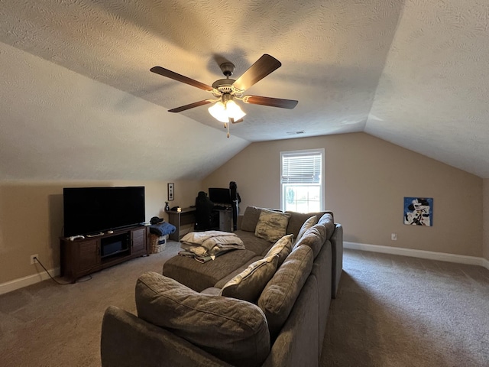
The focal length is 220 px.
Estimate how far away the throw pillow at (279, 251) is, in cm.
184.6
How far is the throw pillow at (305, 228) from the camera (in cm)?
279.9
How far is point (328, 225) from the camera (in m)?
2.73
